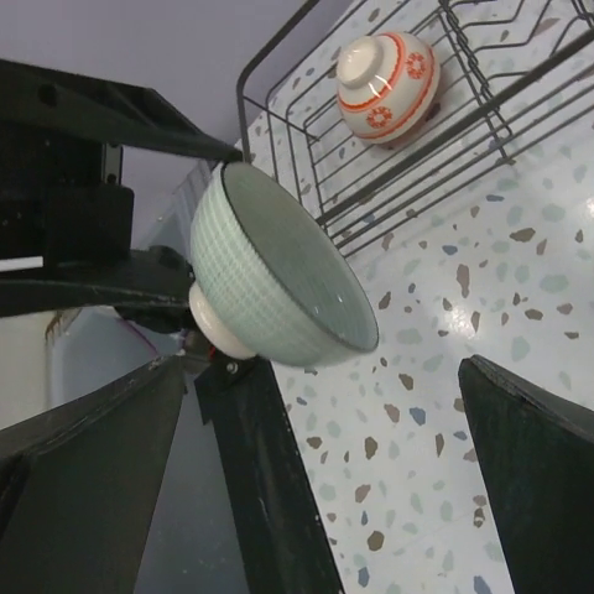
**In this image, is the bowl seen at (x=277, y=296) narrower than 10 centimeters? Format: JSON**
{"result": true}

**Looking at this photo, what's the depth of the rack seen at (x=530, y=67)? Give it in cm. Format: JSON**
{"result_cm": 42.9}

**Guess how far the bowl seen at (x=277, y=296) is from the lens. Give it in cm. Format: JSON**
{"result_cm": 18.7}

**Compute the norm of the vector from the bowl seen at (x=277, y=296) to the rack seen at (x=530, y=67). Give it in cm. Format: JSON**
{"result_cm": 37.8}

